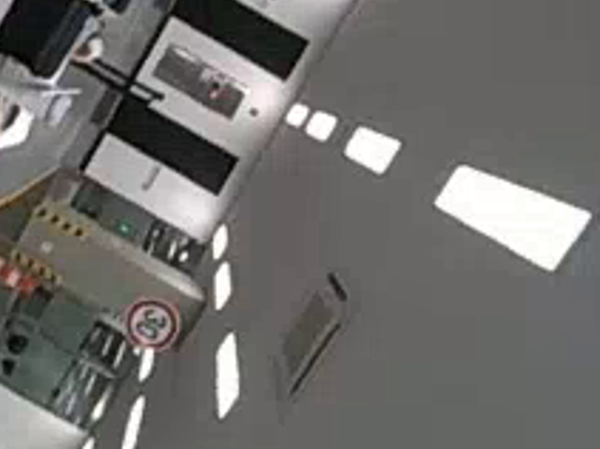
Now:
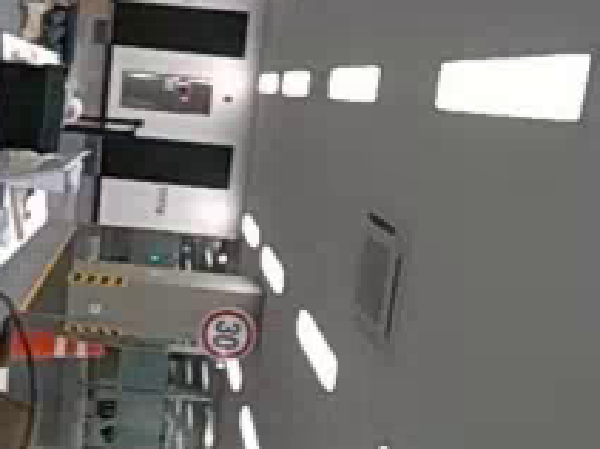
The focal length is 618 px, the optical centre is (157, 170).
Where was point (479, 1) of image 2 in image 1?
[518, 122]
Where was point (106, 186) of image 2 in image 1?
[106, 142]
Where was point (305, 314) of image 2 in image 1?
[232, 338]
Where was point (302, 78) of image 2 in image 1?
[329, 123]
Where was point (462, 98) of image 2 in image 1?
[461, 204]
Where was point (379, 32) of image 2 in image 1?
[413, 109]
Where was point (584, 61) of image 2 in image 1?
[583, 218]
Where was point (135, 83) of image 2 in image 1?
[175, 59]
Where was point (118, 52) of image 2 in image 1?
[172, 24]
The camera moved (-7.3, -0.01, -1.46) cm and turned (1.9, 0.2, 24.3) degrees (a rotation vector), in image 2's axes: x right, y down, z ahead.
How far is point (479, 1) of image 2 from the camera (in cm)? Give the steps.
Match in image 1: (518, 122)
Lens distortion: small
Corrected for the turn = (518, 122) rotated by (-1.9, -0.2, -24.3) degrees = (466, -1)
Disparity in x = 466 - 479 = -13 px
Pixels from centre = 466 - 157 = 309 px
Depth = (focal length * move right - pixels from centre * move ahead) / disparity = (618 * (-7.3) - 309 * (-1.46)) / (-13) = (-4511.4 - (-451.14)) / (-13) = -4060.26 / (-13) = 312.3 cm
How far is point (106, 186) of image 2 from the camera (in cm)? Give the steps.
Match in image 1: (106, 142)
Lens distortion: small
Corrected for the turn = (106, 142) rotated by (-1.9, -0.2, -24.3) degrees = (101, 186)
Disparity in x = 101 - 106 = -5 px, too small to triangulate
Depth by eye: about 968.3 cm
